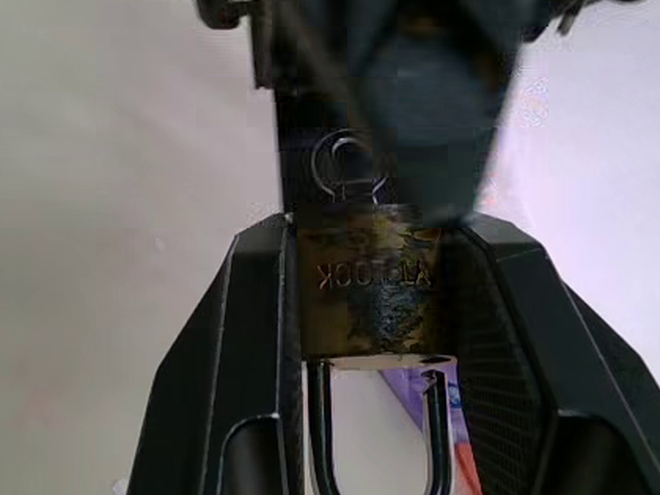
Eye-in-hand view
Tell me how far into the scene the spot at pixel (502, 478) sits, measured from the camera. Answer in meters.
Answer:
0.073
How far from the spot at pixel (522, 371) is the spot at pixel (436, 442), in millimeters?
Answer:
36
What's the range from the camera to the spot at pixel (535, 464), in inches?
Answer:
2.5
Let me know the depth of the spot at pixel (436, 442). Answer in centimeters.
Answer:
9.7
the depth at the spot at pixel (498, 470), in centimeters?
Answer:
7.3
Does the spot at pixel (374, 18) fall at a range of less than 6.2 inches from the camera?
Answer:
yes
